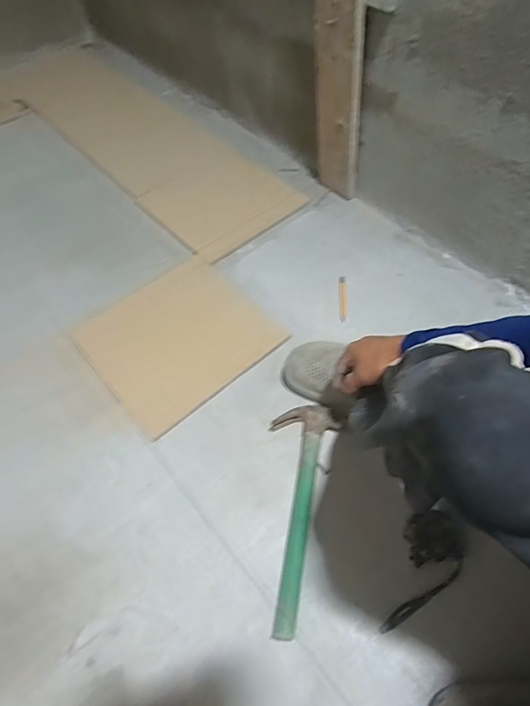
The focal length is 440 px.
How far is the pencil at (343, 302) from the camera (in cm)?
85.8
